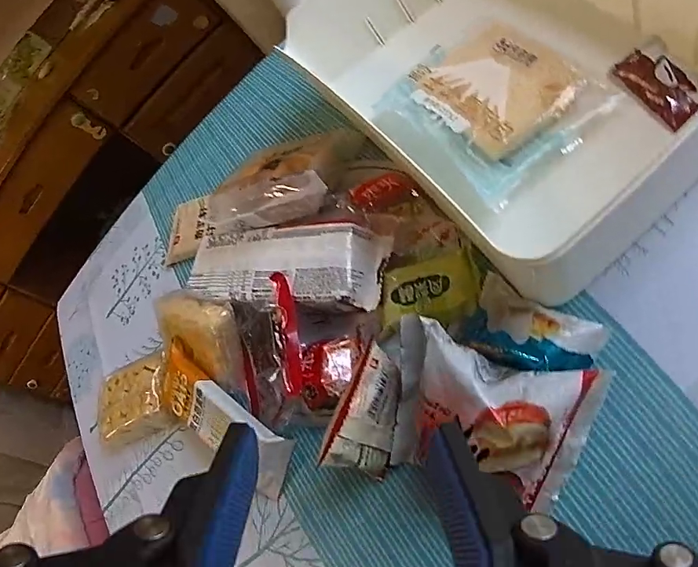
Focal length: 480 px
I want to know how far the surface at (193, 335) is from the camera. Reply in plain English. The surface at (193, 335) has a depth from the camera of 33.1 centimeters.
Which one is more in the foreground, the surface at (392, 1) or the surface at (359, 448)? Reply in plain English. Of the surface at (392, 1) and the surface at (359, 448), the one in front from the camera's view is the surface at (359, 448).
Distance, the surface at (359, 448) to the surface at (27, 20)? Reply in plain English. Straight-line distance, the surface at (359, 448) to the surface at (27, 20): 150.4 centimeters.
The surface at (599, 491) is how far from the camera? Reply in plain English. The distance from the camera to the surface at (599, 491) is 21.2 centimeters.
Say whether the surface at (27, 20) sits closer to the lens than the surface at (593, 438) does. Yes or no? No
Report the point-to-point distance between the surface at (392, 1) and the surface at (193, 335). Reply in plain English. In the real scene, the surface at (392, 1) and the surface at (193, 335) are separated by 34.4 centimeters, point to point.
Q: distance between the surface at (599, 491) and the surface at (593, 438)? Reply in plain English. Straight-line distance, the surface at (599, 491) to the surface at (593, 438): 2.9 centimeters.
quick q: the surface at (696, 525) under 10 centimeters from the cam? Yes or no? No
